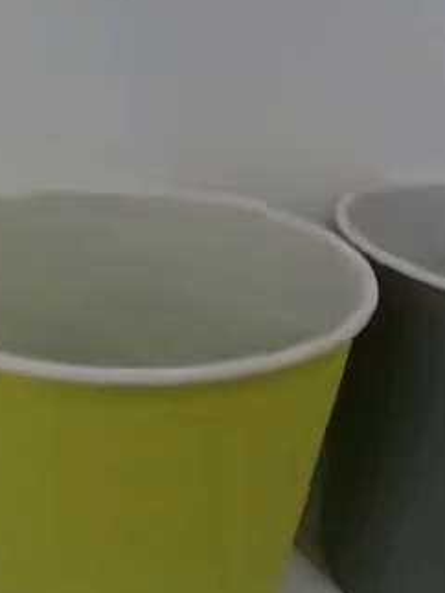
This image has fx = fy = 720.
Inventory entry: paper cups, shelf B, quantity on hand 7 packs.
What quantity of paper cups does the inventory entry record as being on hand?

The entry records 7 packs on hand.

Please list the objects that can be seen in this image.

The image contains a yellow-green cup with a white rim and a dark cup with a pale rim.

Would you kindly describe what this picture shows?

The picture shows a close view of a yellow-green cup with a white rim, beside a partly visible dark cup, against a plain grey background.

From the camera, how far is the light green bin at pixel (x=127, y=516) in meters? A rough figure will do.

about 0.25 m

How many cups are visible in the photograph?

There are two cups visible.

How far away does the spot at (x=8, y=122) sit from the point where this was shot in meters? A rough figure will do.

about 0.38 m

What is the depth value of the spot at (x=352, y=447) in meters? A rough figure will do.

about 0.41 m

